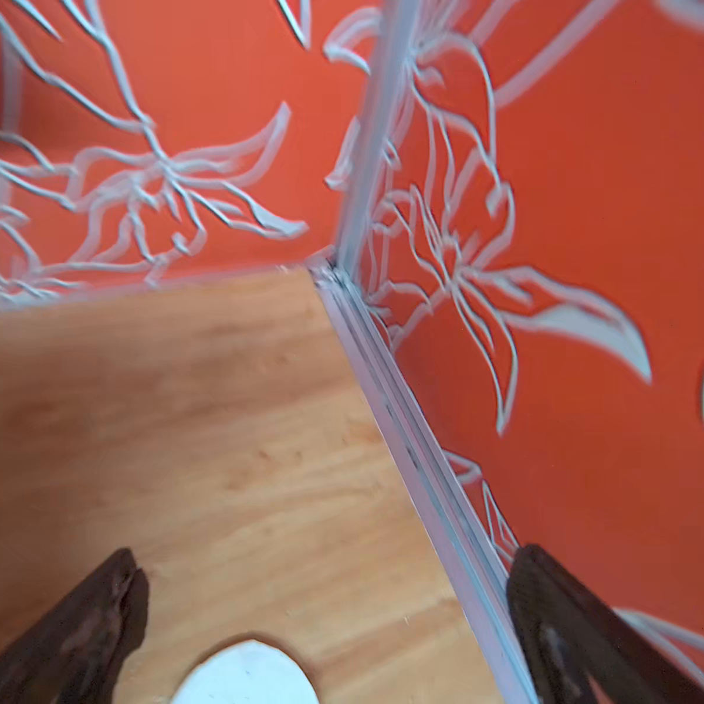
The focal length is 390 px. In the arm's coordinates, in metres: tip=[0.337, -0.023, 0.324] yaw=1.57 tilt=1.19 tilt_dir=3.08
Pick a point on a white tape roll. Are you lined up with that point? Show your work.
White tape roll: at (247, 673)
Going straight down, the gripper lands at: (279, 671)
Offset right in the picture: about -0.025 m
Offset up in the picture: about -0.001 m
Picture right, in the arm's axes = (cos(yaw), sin(yaw)) = (cos(1.57), sin(1.57)) = (0.001, 1.000)
Picture up, in the arm's axes = (-sin(yaw), cos(yaw)) = (-1.000, 0.001)
Move = offset right * picture right + offset up * picture up = -0.025 * (0.001, 1.000) + (-0.001) * (-1.000, 0.001) = (0.001, -0.025) m
Target = tip + move = (0.337, -0.023) + (0.001, -0.025) = (0.338, -0.048) m
Length of the move = sqrt(0.001^2 + (-0.025)^2) = 0.025 m
Lined up (within 0.02 m)? 0.025 >= 0.02, so no
